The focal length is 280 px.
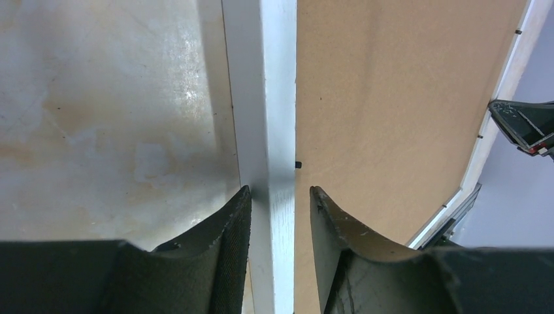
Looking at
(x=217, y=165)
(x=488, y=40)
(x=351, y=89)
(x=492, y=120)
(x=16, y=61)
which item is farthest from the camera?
(x=492, y=120)

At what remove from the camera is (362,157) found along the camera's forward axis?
0.720ft

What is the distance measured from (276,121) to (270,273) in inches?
3.62

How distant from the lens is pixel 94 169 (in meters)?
0.104

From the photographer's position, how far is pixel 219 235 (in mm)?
84

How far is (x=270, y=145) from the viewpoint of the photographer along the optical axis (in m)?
0.126

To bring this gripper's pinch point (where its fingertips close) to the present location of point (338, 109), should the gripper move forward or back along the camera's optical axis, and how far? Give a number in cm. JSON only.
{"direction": "forward", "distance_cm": 3.0}

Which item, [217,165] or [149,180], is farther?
[217,165]

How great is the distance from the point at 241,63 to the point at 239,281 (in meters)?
0.085

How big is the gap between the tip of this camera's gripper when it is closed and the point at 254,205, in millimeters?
16

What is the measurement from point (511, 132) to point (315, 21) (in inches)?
16.75

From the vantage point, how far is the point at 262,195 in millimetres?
142

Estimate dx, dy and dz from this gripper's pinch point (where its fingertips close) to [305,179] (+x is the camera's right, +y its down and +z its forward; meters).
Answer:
(0.015, -0.005, 0.033)

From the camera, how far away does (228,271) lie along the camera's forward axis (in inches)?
3.09

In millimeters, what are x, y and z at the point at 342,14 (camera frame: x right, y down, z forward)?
(33, -76, 150)

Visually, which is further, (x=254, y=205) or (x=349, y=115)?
(x=349, y=115)

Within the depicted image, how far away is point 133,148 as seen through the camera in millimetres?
111

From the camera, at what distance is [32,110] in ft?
0.282

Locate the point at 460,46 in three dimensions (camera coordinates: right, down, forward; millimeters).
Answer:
(172, -107, 269)

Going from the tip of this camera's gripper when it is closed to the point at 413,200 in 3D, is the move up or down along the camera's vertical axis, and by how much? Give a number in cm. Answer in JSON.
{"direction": "down", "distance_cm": 3.3}

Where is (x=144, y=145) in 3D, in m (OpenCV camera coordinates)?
(-0.056, -0.005, 0.113)

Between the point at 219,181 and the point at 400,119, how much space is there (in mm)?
168

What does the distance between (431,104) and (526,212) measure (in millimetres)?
709

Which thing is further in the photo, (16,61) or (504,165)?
(504,165)

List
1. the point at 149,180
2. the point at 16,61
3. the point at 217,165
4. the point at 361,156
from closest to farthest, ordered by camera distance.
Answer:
the point at 16,61, the point at 149,180, the point at 217,165, the point at 361,156

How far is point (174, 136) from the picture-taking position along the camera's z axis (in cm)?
12.1

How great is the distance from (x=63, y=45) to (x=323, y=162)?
145 millimetres
